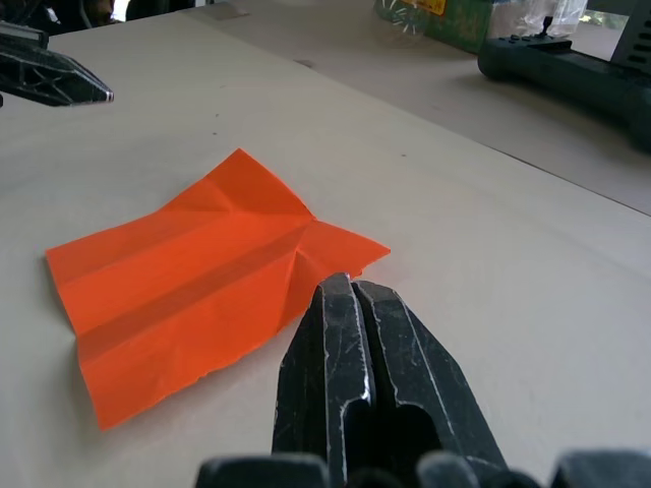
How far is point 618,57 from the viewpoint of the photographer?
376 millimetres

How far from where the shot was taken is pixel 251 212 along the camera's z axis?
0.251m

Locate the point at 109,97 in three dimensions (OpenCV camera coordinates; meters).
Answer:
(-0.120, -0.080, 0.218)

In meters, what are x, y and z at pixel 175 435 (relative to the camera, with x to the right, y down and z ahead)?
(-0.060, 0.078, 0.158)

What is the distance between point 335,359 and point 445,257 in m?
0.172

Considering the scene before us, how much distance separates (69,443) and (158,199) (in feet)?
0.512

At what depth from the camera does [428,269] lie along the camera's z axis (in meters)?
0.216

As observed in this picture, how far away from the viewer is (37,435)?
0.160 m

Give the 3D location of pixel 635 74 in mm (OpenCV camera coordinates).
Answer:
(275, -148, 349)

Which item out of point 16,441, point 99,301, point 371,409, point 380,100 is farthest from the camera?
point 380,100

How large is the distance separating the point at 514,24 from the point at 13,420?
1.756 feet

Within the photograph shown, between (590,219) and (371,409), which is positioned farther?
(590,219)

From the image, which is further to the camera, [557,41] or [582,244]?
[557,41]

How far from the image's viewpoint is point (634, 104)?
302 mm

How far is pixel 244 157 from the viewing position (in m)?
0.257

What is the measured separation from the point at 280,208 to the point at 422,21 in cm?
37.4

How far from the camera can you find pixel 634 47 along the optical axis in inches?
14.31

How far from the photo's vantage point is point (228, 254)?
228 millimetres

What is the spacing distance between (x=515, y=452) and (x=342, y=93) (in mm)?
337

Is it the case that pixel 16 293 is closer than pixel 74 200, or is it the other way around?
pixel 16 293

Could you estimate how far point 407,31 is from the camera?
1.641ft

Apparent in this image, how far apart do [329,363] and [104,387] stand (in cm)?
13.5

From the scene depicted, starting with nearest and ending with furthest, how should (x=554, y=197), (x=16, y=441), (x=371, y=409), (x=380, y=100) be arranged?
(x=371, y=409), (x=16, y=441), (x=554, y=197), (x=380, y=100)
